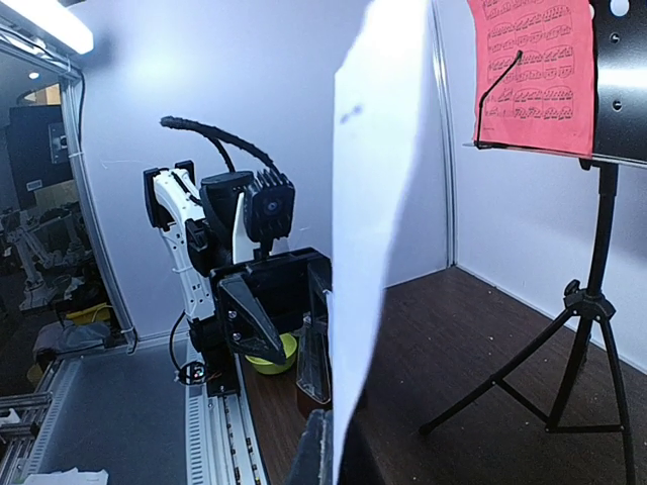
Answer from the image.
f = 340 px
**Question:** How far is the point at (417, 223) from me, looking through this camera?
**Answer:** Roughly 103.3 cm

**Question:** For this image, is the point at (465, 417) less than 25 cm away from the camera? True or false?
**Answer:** False

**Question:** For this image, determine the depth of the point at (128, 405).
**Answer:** Roughly 58.7 cm

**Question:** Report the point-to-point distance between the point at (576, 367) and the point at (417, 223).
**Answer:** Roughly 71.5 cm

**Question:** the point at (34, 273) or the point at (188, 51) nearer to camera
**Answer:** The point at (188, 51)

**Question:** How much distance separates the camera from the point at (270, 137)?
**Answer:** Roughly 81.6 cm

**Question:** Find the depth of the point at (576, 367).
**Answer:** Roughly 35.6 cm

